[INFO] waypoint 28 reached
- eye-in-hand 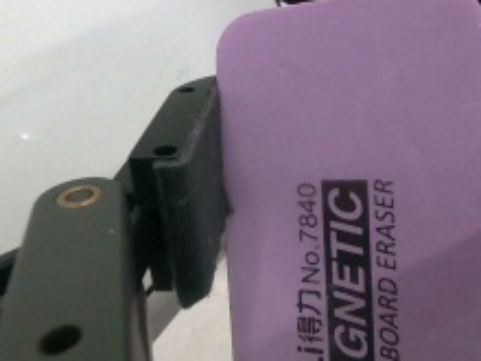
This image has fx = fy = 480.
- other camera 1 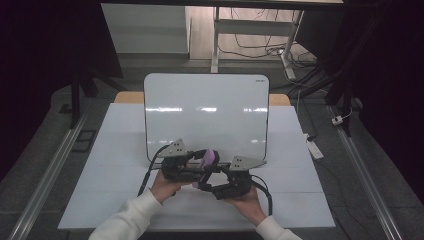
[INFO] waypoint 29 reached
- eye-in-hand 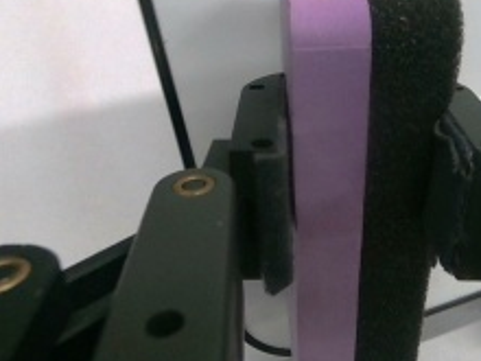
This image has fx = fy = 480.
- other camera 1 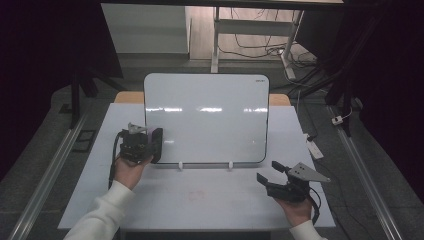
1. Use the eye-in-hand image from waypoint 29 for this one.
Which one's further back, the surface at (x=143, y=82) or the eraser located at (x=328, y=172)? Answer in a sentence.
Of the pair the surface at (x=143, y=82) and the eraser located at (x=328, y=172), the one farther out is the surface at (x=143, y=82).
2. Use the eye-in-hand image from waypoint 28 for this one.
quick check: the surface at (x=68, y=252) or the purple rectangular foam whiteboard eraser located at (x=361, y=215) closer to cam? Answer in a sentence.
Between the surface at (x=68, y=252) and the purple rectangular foam whiteboard eraser located at (x=361, y=215), the one more in the foreground is the surface at (x=68, y=252).
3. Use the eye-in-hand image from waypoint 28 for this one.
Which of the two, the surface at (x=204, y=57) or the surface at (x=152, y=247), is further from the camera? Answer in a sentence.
Between the surface at (x=204, y=57) and the surface at (x=152, y=247), the one lying at greater depth is the surface at (x=204, y=57).
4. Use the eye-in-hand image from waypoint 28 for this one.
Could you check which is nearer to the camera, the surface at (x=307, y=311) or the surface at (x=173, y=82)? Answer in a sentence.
When the surface at (x=307, y=311) and the surface at (x=173, y=82) are compared by distance to the camera, the closer is the surface at (x=307, y=311).
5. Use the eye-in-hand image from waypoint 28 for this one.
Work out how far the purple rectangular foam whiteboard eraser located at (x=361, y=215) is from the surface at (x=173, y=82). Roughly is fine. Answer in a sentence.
The estimated distance from the surface at (x=173, y=82) to the purple rectangular foam whiteboard eraser located at (x=361, y=215) is 16 centimeters.
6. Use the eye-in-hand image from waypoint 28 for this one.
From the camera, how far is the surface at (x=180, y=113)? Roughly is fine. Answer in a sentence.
The range from the camera to the surface at (x=180, y=113) is 10 centimeters.
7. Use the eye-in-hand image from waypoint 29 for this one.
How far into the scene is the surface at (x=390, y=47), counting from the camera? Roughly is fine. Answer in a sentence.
The picture puts the surface at (x=390, y=47) at a depth of 8 centimeters.
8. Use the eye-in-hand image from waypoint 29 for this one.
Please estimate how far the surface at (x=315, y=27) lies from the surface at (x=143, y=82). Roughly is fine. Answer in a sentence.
The segment joining the surface at (x=315, y=27) and the surface at (x=143, y=82) has a length of 20 centimeters.
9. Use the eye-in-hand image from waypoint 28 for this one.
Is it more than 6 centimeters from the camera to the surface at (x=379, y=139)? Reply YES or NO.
YES
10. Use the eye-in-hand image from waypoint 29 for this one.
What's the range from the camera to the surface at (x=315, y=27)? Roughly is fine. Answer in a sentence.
The distance between the camera and the surface at (x=315, y=27) comes out to 8 centimeters.
